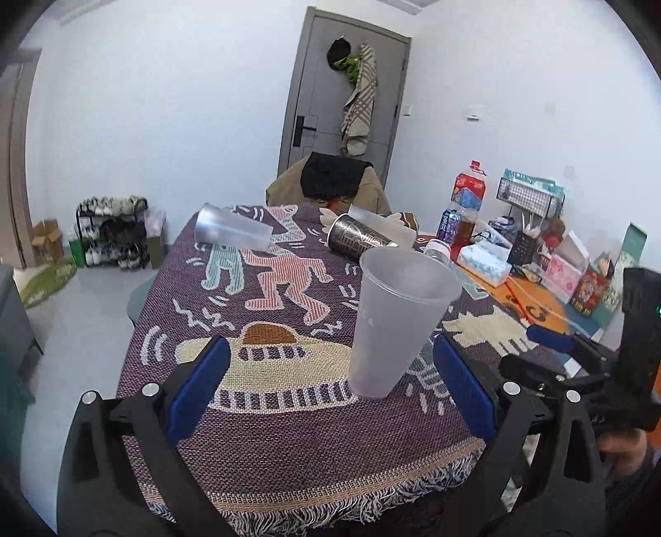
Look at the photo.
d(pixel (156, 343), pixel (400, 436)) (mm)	288
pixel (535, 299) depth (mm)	546
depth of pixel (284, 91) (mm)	1498
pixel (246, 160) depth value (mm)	1684
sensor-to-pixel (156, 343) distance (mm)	236
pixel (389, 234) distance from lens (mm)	653
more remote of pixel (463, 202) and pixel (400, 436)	pixel (463, 202)
